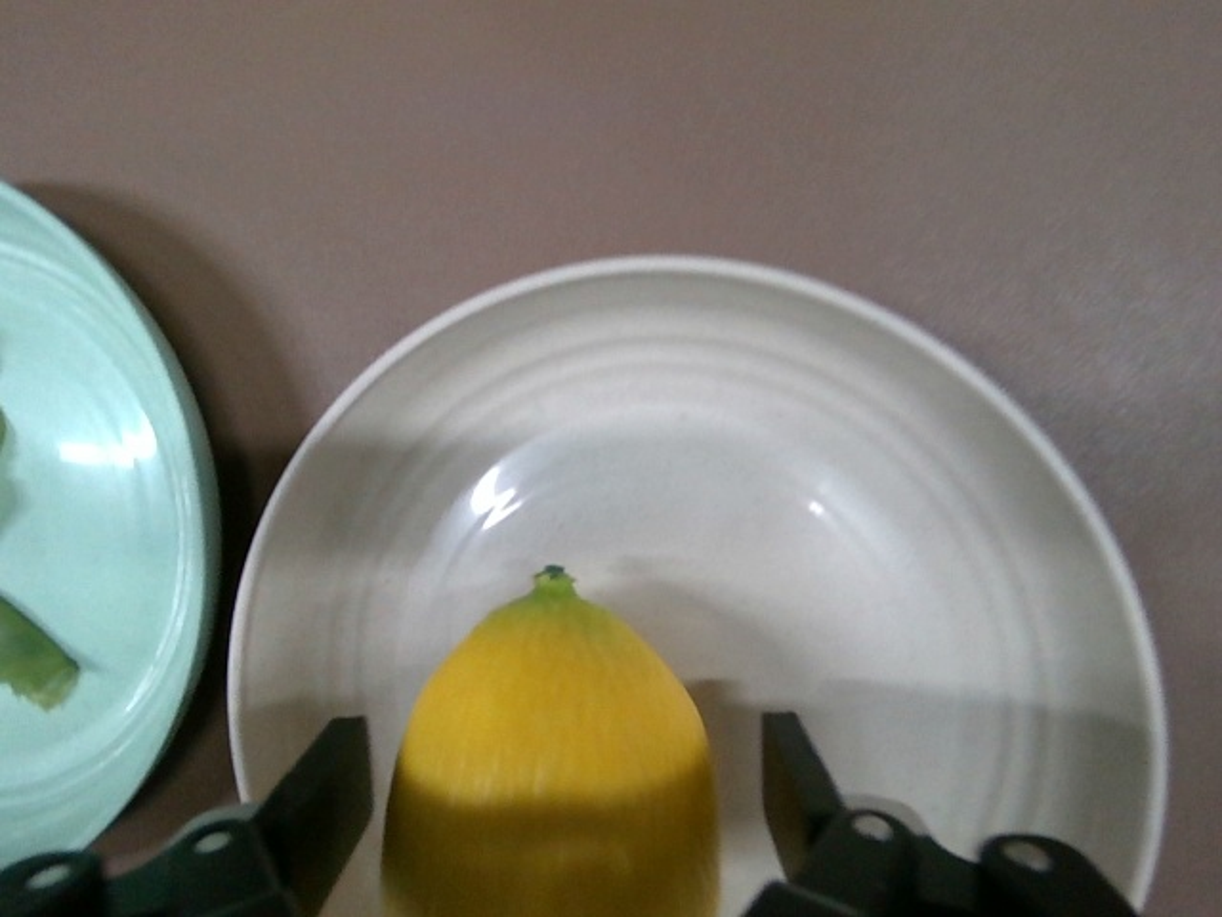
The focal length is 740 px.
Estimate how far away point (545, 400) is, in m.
0.175
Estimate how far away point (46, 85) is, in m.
0.214
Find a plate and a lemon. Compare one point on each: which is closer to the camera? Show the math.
Plate: pixel (764, 440), depth ≈ 16.8 cm
Lemon: pixel (556, 747), depth ≈ 12.4 cm
Comparison: 12.4 < 16.8
Answer: lemon
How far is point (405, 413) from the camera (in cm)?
17.2
